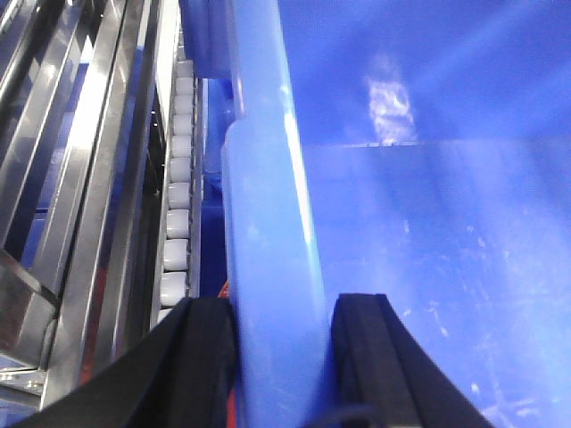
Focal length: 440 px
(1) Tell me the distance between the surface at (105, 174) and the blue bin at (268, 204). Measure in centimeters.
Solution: distance from the surface at (105, 174) to the blue bin at (268, 204) is roughly 36.3 cm
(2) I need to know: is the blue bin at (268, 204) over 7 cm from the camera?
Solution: yes
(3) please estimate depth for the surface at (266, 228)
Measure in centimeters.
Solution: The camera's distance to the surface at (266, 228) comes out to 10.9 cm.
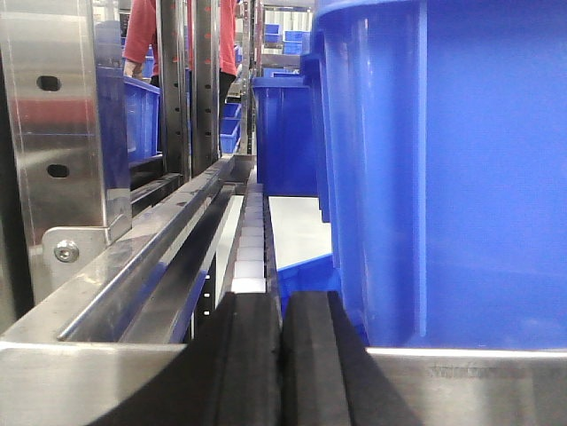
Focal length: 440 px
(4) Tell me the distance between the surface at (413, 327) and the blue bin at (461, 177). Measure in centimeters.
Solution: distance from the surface at (413, 327) to the blue bin at (461, 177) is roughly 7.4 cm
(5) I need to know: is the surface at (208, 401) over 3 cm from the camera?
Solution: yes
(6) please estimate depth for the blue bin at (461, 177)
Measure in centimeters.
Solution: The camera's distance to the blue bin at (461, 177) comes out to 18.6 cm.
